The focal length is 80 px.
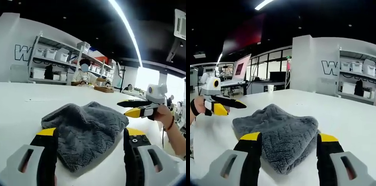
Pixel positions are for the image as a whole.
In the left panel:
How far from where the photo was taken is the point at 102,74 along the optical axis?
4.000 metres

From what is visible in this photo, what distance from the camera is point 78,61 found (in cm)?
257.1

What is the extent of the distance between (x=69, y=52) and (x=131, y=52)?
127.00 inches

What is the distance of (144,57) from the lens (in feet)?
12.259

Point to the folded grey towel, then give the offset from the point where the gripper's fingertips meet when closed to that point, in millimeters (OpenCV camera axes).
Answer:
(86, 133), offset (-7, 45, 49)

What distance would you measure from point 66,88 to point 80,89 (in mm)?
201

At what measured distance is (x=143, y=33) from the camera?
6.293 ft

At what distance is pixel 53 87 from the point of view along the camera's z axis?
2.859ft

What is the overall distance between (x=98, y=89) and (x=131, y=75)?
4.464 m

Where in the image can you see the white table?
[2, 112]

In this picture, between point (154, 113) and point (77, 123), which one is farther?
point (154, 113)

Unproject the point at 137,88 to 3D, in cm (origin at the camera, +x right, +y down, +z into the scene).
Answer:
(216.0, -21.7, 359.9)

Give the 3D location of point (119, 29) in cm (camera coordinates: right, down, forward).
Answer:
(98.8, -228.7, 216.8)

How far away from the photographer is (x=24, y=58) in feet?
5.018

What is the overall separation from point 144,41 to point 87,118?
3.794 m

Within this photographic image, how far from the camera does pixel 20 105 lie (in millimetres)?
248

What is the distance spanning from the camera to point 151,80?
13.983ft

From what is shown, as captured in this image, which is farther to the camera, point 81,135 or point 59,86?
point 59,86
